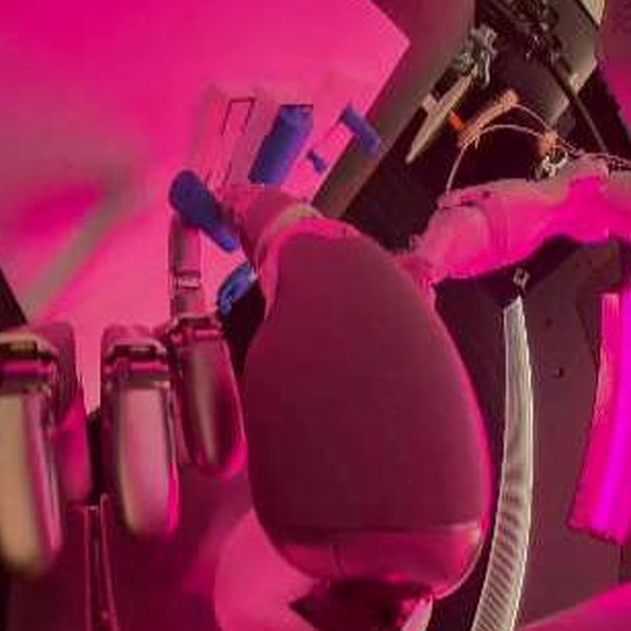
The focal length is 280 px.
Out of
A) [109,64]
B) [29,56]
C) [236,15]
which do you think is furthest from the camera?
[236,15]

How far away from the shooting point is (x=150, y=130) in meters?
0.095

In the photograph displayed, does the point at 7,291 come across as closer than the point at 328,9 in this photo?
Yes

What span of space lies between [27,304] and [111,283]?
58 mm

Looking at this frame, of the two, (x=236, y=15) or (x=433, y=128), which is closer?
(x=236, y=15)

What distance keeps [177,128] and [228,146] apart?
0.106ft

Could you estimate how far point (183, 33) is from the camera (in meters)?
0.076

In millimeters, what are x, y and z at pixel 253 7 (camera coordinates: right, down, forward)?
(-21, -112, 92)

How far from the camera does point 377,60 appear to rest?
0.235 m

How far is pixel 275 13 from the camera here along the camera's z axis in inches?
4.10

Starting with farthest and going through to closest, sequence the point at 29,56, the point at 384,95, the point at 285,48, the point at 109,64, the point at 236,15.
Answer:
1. the point at 384,95
2. the point at 285,48
3. the point at 236,15
4. the point at 109,64
5. the point at 29,56

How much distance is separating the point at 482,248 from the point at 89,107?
49.4 centimetres

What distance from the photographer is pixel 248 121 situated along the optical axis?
5.17 inches

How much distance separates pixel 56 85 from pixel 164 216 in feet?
0.334

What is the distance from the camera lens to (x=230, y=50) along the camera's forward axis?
100 millimetres

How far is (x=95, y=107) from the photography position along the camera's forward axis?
65 mm

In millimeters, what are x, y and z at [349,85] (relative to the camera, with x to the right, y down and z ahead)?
(41, -170, 225)

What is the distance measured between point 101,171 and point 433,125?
1.857m

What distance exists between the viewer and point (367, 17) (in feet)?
0.545

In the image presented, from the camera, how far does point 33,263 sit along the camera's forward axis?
3.06 inches

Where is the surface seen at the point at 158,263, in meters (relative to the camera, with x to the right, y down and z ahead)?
(-0.112, -0.030, 0.175)

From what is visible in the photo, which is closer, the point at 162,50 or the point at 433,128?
the point at 162,50

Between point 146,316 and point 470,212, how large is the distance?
467mm
